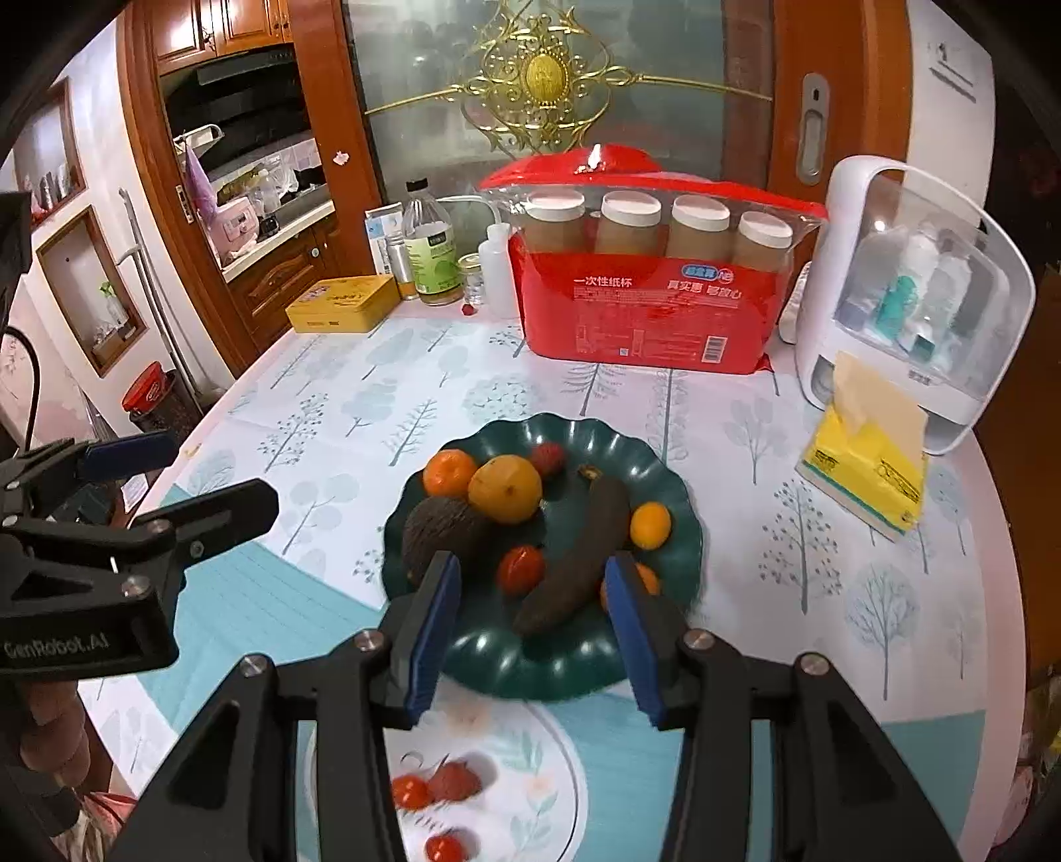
### How broad is the large yellow-orange fruit at (506, 486)?
5.2 cm wide.

